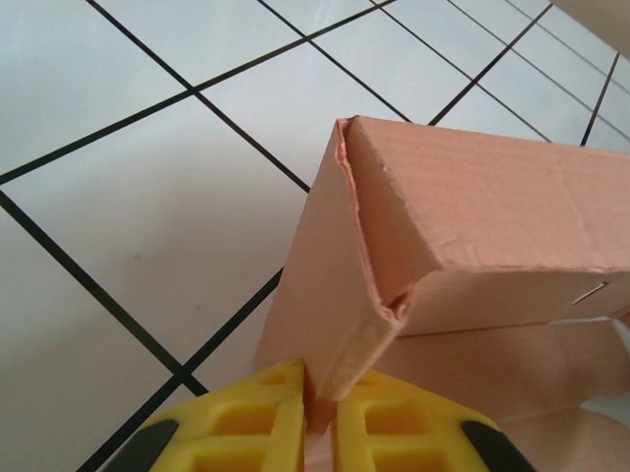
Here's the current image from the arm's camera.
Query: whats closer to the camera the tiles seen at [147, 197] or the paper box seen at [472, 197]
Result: The paper box.
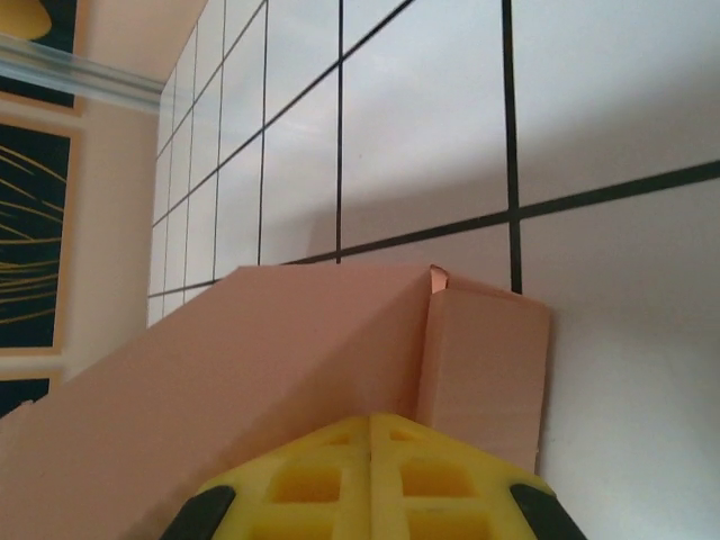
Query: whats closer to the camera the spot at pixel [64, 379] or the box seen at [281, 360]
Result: The box seen at [281, 360].
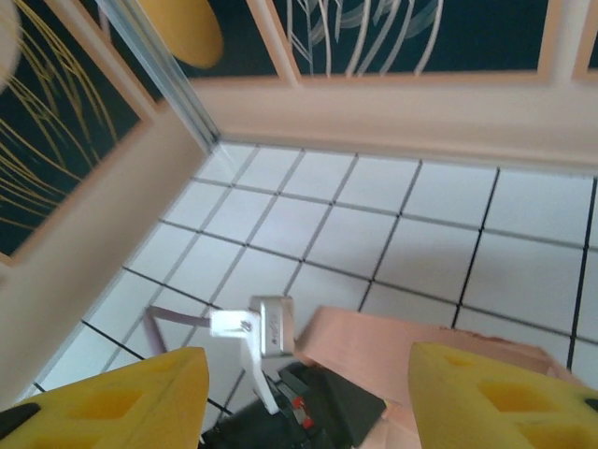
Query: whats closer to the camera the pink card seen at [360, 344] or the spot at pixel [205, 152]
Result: The pink card seen at [360, 344].
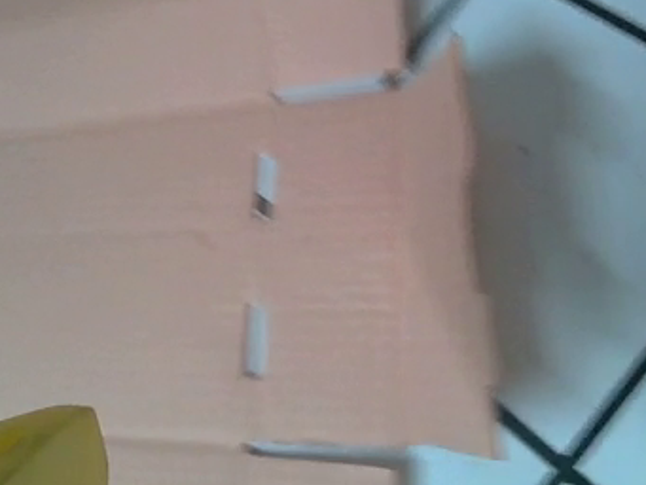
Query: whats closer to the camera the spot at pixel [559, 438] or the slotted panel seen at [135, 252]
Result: The spot at pixel [559, 438].
